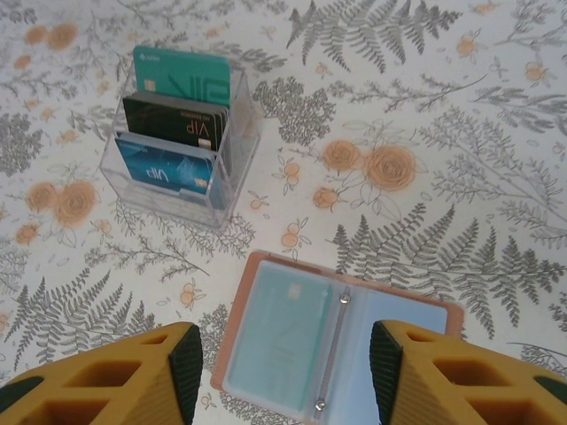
What's the distance from my viewpoint to pixel 288,124?
A. 533 millimetres
B. 312 millimetres
B.
How far is pixel 28,25 from where the picture was taken?
A. 1511 millimetres
B. 2835 millimetres
C. 805 millimetres
D. 429 millimetres
D.
How much distance lies between pixel 176,235 and pixel 28,25, point to point?
A. 745 millimetres
B. 1538 millimetres
C. 361 millimetres
D. 3176 millimetres
C.
I need the actual distance from pixel 288,124 to pixel 276,20, not the on-screen one.
A. 122 millimetres
B. 78 millimetres
C. 189 millimetres
D. 51 millimetres
A.
What's the camera depth reading for pixel 276,20?
A. 495 millimetres
B. 350 millimetres
C. 248 millimetres
D. 176 millimetres
B.
Tell me the distance from the camera to pixel 473,135.
A. 522 millimetres
B. 275 millimetres
B.
For this image, determine the depth of pixel 506,60.
A. 590 millimetres
B. 141 millimetres
C. 288 millimetres
C.
